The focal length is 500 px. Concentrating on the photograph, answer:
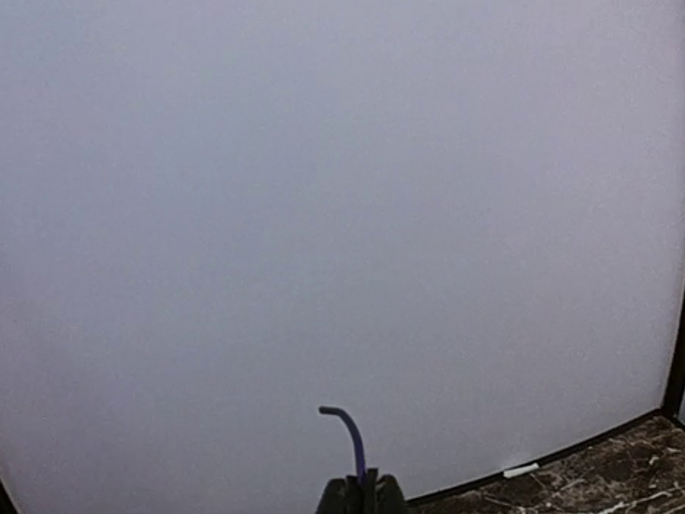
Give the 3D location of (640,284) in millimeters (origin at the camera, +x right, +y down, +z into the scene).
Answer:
(505, 51, 749)

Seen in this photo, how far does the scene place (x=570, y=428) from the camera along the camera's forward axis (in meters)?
0.789

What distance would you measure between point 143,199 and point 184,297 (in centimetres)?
12.5

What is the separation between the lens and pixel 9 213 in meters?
0.498

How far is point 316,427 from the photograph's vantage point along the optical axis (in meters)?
0.660

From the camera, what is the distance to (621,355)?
77.8 cm

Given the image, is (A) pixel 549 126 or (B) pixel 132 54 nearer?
(B) pixel 132 54

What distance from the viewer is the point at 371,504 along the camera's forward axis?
84mm

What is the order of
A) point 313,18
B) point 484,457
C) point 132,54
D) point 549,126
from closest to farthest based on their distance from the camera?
point 132,54 → point 313,18 → point 549,126 → point 484,457

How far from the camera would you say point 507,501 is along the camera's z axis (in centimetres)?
68.0

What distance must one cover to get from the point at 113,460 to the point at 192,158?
16.69 inches

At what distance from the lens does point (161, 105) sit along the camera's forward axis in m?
0.512

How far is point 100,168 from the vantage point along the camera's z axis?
0.513 meters

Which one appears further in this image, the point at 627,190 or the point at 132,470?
the point at 627,190

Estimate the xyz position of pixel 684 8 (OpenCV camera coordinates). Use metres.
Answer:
(0.586, -0.419, 0.643)

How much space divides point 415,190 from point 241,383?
32.7 centimetres

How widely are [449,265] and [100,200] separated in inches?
17.28
